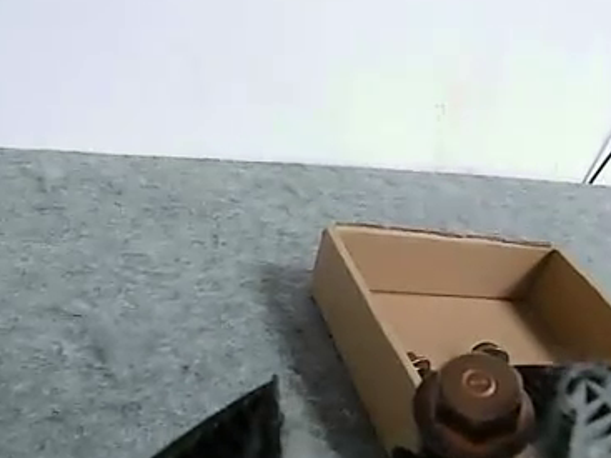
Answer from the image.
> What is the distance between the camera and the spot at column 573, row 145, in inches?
26.5 inches
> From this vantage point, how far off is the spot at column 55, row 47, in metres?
0.434 metres
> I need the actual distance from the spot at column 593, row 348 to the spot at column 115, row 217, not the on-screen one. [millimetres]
270 millimetres
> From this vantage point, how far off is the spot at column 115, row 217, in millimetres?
417 millimetres
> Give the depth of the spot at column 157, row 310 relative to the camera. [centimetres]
35.3 centimetres
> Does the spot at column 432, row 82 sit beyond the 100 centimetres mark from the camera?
no
